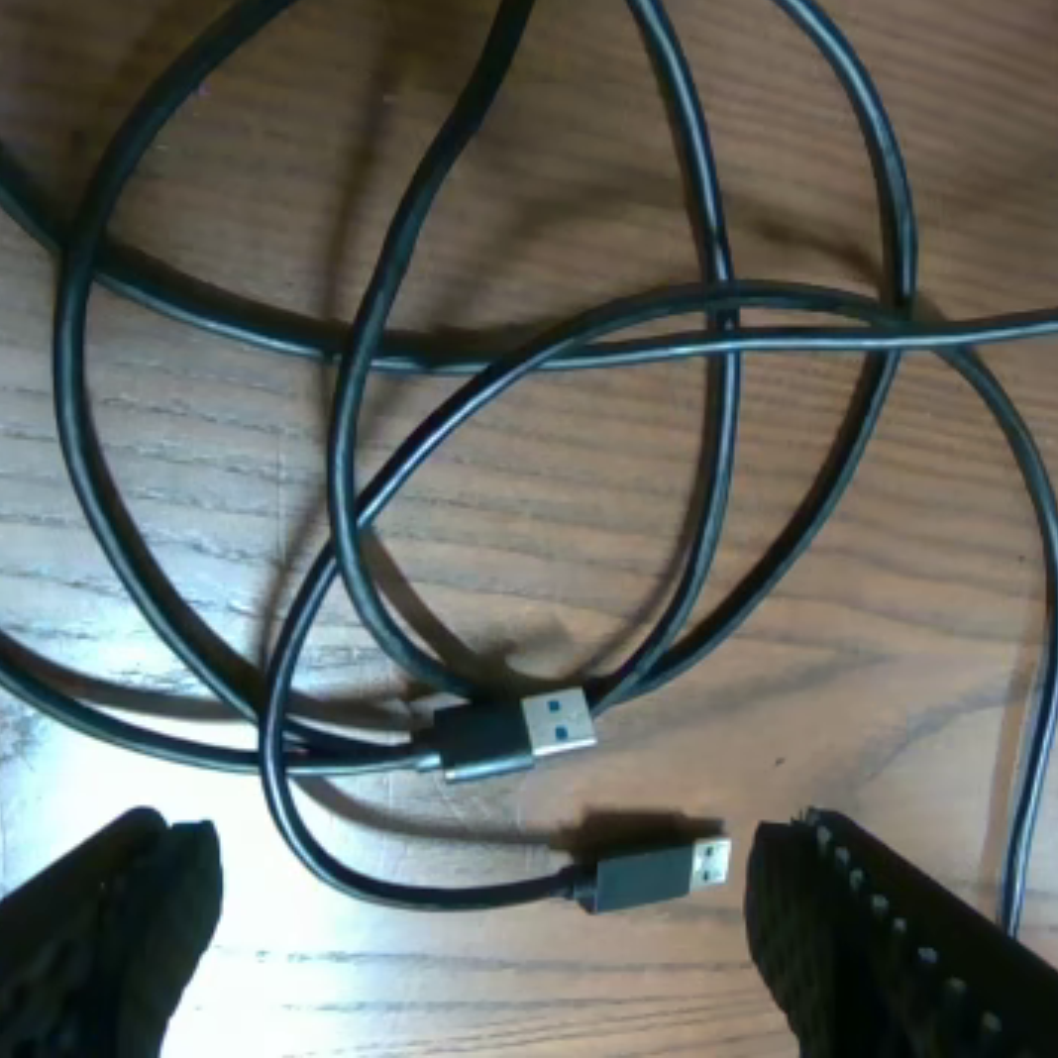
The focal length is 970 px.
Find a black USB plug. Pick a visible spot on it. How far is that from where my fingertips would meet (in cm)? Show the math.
Where the fingertips would meet: at (476, 866), depth ~ 9.5 cm
Black USB plug: at (494, 741), depth ~ 18.5 cm
Forward = object depth - fingertip depth = 18.5 - 9.5 = 9.0 cm
Right of the fingertips ~ 0.3 cm
Down from the fingertips ~ 0.8 cm
Straight-line distance = sqrt(forward**2 + right**2 + down**2) = sqrt(9.0**2 + 0.3**2 + 0.8**2) = 9.0 cm
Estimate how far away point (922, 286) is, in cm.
20.2
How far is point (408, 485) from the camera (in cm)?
17.9
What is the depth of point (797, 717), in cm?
22.9
